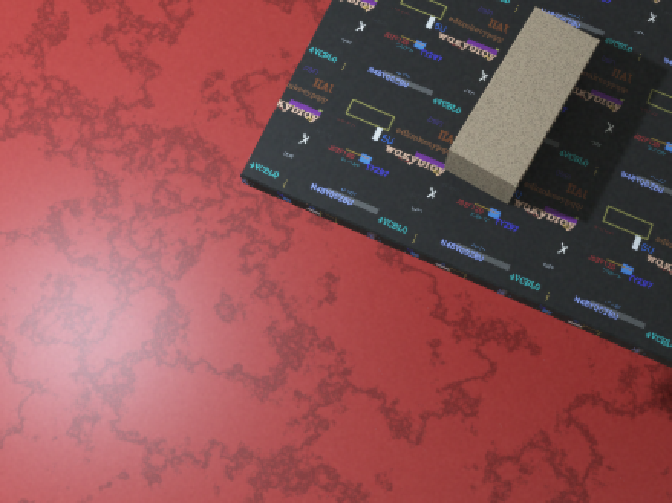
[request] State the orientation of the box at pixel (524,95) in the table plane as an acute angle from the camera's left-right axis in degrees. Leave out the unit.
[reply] 59
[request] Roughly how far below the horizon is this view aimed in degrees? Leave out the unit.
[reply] 76
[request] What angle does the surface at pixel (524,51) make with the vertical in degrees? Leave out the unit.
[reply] 90
